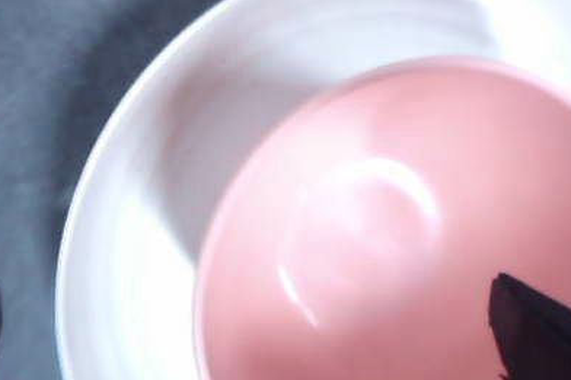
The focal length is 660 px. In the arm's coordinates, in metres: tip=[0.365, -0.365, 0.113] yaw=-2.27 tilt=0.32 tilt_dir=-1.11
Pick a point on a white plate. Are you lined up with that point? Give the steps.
White plate: pixel (351, 9)
Going straight down, the gripper lands at: (225, 234)
Gap right in the picture ≈ 0.038 m
Gap up in the picture ≈ 0.062 m
Picture right, in the arm's axes = (cos(yaw), sin(yaw)) = (cos(-2.27), sin(-2.27)) = (-0.644, -0.765)
Picture up, in the arm's axes = (-sin(yaw), cos(yaw)) = (0.765, -0.644)
Move = gap right * picture right + gap up * picture up = 0.038 * (-0.644, -0.765) + 0.062 * (0.765, -0.644) = (0.023, -0.069) m
New position = tip + move = (0.365, -0.365) + (0.023, -0.069) = (0.388, -0.434) m
Length of the move = sqrt(0.023^2 + (-0.069)^2) = 0.073 m
Lined up (within 0.02 m)? 0.073 >= 0.02, so no
